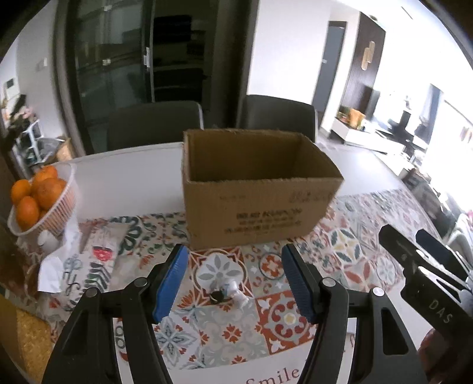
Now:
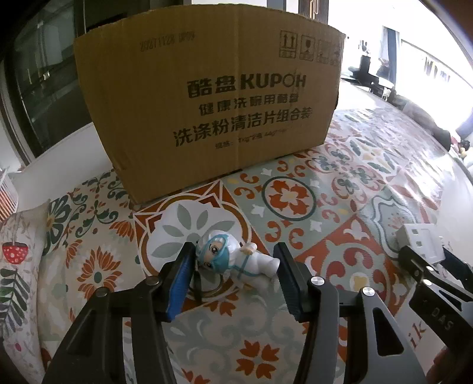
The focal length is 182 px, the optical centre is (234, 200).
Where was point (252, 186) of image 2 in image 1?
[255, 254]
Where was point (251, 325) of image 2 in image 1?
[234, 318]
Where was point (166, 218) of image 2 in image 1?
[208, 260]
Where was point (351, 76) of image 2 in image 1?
[388, 129]
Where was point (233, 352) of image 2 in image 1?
[223, 327]
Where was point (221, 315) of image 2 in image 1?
[223, 310]
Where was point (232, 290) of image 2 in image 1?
[231, 301]
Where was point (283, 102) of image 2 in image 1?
[284, 220]
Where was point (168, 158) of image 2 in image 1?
[218, 236]
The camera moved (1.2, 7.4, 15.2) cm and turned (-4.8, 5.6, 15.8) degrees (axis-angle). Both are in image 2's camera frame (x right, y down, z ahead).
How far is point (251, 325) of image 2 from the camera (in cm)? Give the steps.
Match in image 1: (234, 318)
Lens distortion: too large to triangulate
Depth by eye ≈ 9.6 cm
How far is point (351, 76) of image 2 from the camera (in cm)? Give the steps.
Match in image 1: (388, 129)
Lens distortion: too large to triangulate
Depth by eye ≈ 253.4 cm
